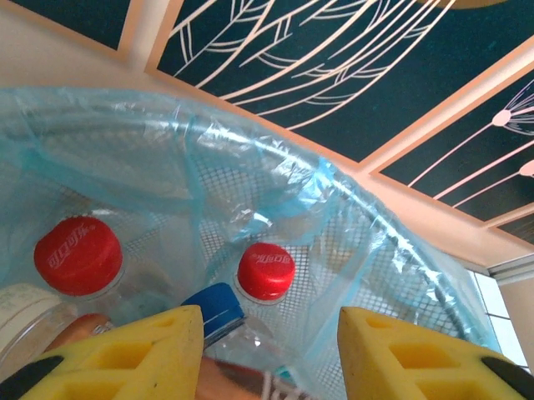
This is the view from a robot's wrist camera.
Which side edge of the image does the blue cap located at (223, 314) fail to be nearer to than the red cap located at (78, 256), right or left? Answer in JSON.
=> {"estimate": "left"}
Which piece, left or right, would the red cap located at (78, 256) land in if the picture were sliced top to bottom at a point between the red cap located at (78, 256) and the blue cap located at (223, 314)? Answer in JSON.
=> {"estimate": "left"}
